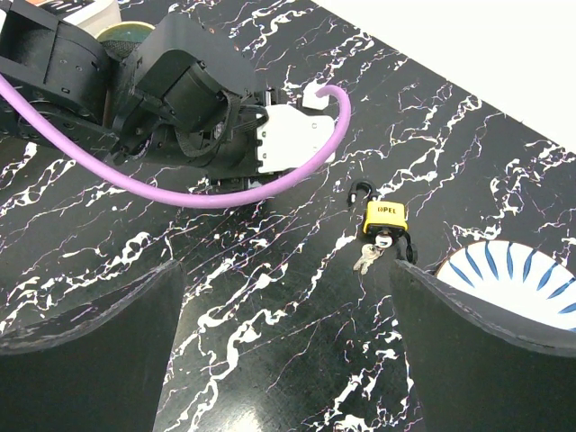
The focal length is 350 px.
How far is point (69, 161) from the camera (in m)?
0.47
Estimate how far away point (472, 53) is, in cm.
52.1
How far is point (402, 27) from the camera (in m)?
0.57
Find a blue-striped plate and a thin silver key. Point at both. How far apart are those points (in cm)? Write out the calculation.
Blue-striped plate: at (508, 274), depth ≈ 41.7 cm
Thin silver key: at (371, 252), depth ≈ 42.9 cm
Difference in the image plane ≈ 16.5 cm
Depth difference = 42.9 - 41.7 = 1.2 cm
Straight-line distance = √(difference in the image plane² + depth difference²) = √(16.5² + 1.2²) = 16.5 cm
